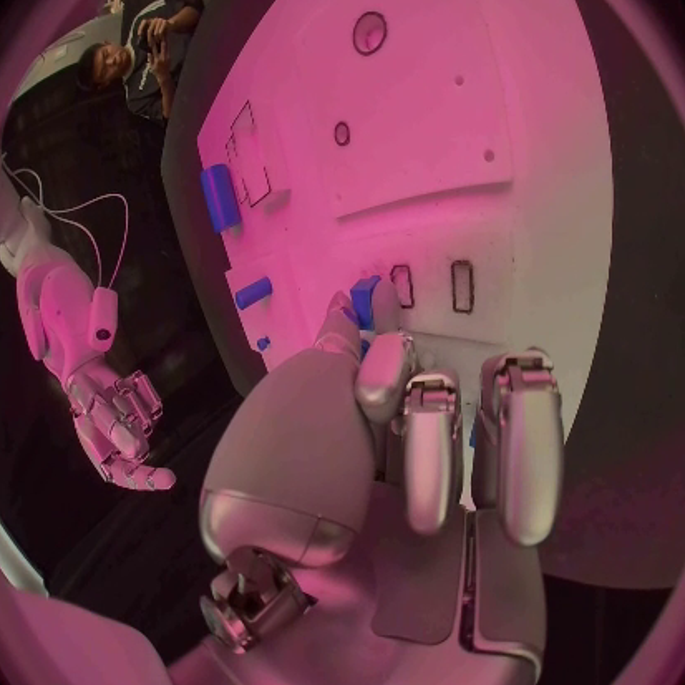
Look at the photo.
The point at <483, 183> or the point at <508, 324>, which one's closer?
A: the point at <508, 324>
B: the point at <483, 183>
B

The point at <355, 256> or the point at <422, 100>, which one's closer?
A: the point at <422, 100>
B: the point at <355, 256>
A

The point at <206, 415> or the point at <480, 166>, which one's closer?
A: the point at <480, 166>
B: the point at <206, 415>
A

